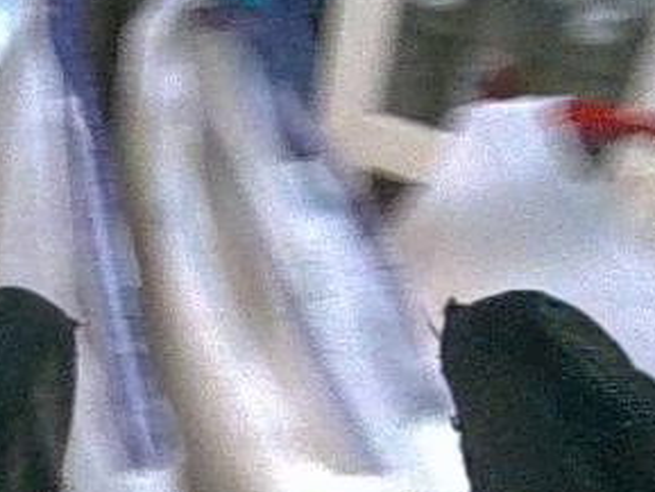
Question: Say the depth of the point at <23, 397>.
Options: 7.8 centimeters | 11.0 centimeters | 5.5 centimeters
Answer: 7.8 centimeters

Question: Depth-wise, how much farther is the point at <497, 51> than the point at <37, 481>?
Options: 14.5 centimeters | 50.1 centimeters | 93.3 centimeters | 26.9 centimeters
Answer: 93.3 centimeters

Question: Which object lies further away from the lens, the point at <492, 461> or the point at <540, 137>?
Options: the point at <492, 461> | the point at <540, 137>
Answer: the point at <540, 137>

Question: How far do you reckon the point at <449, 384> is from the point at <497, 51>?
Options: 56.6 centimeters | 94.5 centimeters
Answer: 94.5 centimeters

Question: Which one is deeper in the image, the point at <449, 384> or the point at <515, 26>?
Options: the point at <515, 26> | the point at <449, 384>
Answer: the point at <515, 26>

